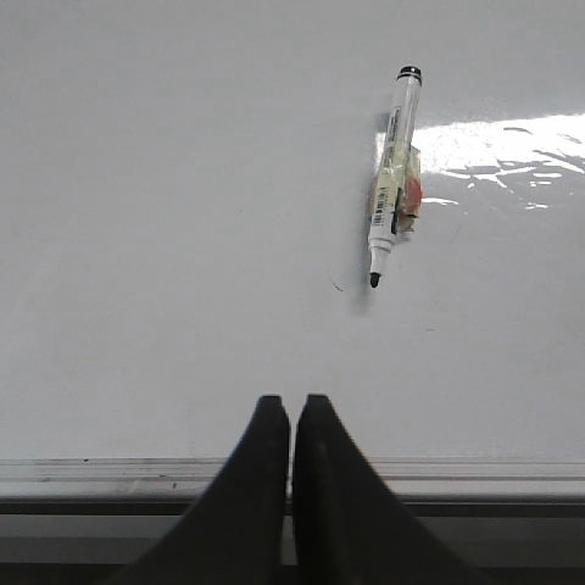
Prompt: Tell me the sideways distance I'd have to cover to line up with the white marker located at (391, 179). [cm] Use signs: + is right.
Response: 5.9

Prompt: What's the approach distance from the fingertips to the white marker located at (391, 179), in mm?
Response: 234

